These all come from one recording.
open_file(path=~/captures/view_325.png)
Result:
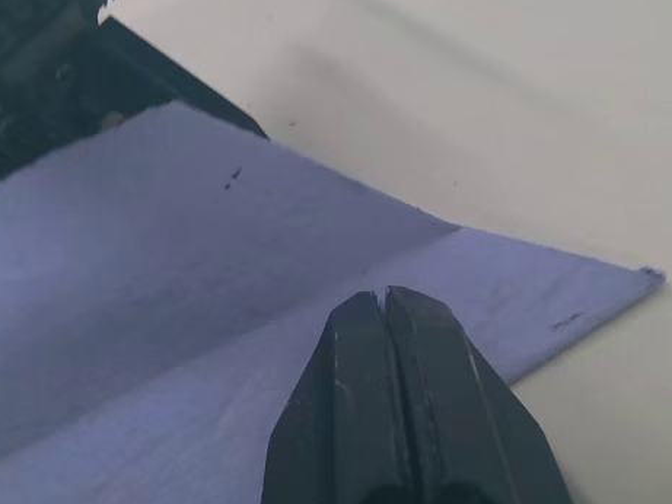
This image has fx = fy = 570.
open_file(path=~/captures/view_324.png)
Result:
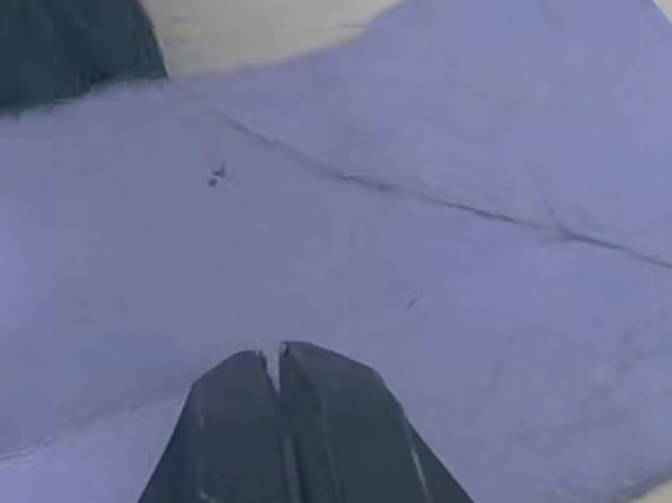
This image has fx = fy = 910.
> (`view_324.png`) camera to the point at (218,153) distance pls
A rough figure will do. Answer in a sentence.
It's roughly 123mm from the lens.
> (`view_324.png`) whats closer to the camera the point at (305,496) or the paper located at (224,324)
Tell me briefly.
Should be the point at (305,496).
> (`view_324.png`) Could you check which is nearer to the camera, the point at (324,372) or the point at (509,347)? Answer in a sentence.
The closer one is the point at (324,372).
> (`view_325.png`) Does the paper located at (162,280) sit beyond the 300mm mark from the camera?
no
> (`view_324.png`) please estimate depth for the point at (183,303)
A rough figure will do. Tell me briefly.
About 106mm from the camera.
